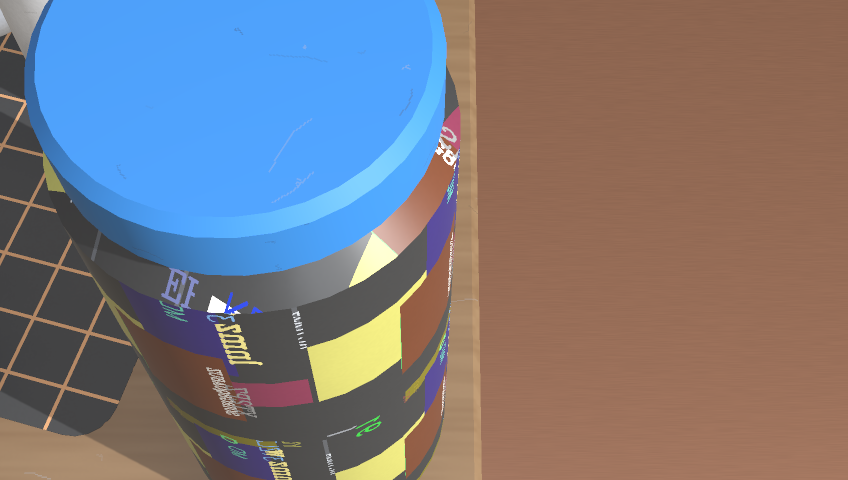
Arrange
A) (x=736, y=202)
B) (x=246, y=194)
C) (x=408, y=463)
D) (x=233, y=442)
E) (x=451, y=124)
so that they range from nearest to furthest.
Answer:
(x=246, y=194) → (x=451, y=124) → (x=233, y=442) → (x=408, y=463) → (x=736, y=202)

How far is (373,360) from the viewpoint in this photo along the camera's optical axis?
19.2 centimetres

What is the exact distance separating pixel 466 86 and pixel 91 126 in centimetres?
20.2

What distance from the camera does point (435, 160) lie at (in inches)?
6.74

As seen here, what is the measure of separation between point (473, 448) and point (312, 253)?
14.7 centimetres

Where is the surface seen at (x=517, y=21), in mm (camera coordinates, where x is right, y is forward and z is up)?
(108, 1310, 252)

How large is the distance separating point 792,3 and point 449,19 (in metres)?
1.076

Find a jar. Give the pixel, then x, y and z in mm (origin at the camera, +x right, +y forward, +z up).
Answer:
(264, 217), at (-21, 147, 3)

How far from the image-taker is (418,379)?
0.220 metres

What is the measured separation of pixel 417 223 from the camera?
0.168 metres

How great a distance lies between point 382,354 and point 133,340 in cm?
4.3

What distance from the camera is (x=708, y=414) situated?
1087 mm

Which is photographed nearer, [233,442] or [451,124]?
[451,124]

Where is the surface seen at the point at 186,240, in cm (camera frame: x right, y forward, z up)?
(-3.1, 14.9, 0.0)

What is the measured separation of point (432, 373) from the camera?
0.230 m

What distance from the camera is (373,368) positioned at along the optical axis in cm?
19.5

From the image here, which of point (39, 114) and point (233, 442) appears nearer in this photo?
point (39, 114)

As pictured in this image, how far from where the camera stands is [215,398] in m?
0.196
